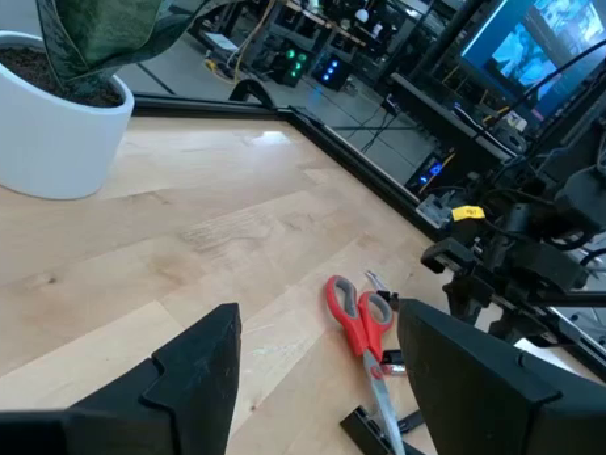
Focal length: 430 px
In a 1x2 grid whose cells are indexed by decreasing x, which cell contains the potted teal plant seen at (47, 104), column 1 or column 0? column 1
After turning the image a quarter turn counterclockwise, would the potted teal plant seen at (47, 104) sit above or below the scissors seen at (366, 321)? below
